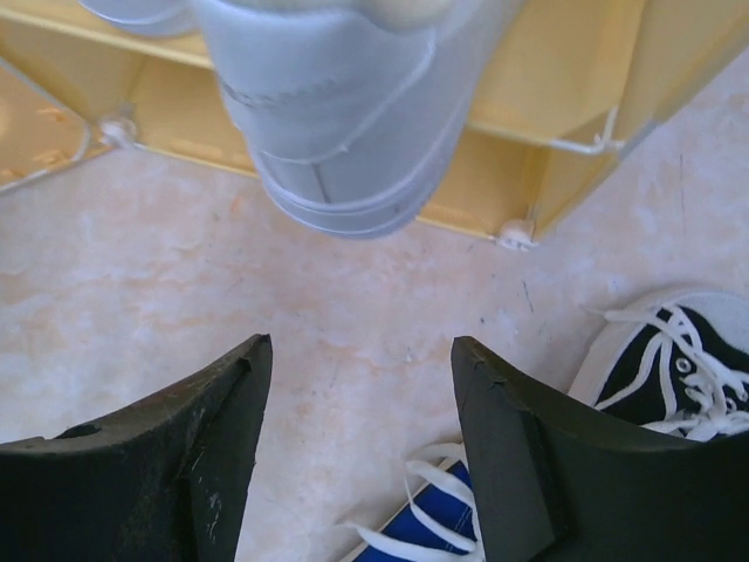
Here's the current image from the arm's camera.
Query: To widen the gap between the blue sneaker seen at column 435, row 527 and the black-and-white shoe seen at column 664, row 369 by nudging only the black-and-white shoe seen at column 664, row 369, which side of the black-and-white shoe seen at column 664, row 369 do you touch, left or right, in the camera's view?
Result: left
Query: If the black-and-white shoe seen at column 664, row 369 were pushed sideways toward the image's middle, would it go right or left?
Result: left
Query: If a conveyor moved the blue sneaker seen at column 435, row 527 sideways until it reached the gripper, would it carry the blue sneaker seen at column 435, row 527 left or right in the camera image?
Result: left
